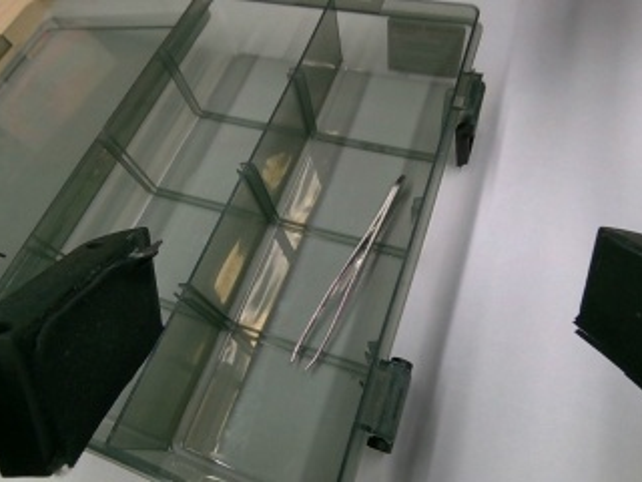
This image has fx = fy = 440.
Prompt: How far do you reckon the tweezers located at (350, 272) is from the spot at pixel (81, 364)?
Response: 0.117m

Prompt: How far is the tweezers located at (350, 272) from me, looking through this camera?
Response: 0.175m

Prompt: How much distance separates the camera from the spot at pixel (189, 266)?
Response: 0.188m

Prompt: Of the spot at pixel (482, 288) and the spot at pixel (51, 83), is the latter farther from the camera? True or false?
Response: true

